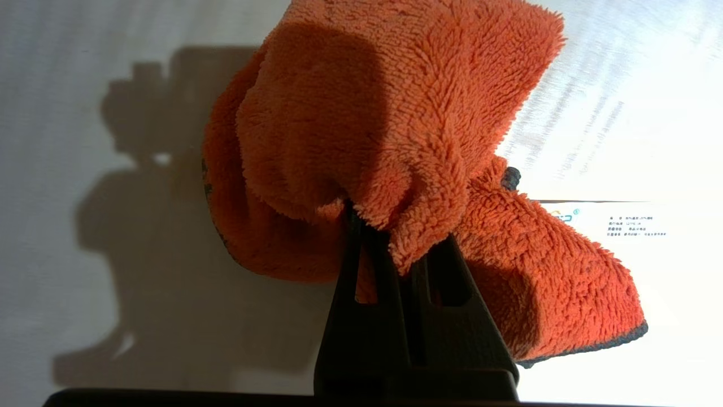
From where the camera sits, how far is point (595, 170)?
16.6 centimetres

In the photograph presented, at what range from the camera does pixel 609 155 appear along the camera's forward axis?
166 mm

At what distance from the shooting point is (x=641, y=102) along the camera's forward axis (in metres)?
0.165

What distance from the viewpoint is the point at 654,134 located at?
167 mm

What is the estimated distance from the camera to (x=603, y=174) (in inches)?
6.55

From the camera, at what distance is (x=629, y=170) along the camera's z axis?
167mm

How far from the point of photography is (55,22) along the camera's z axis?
0.481ft
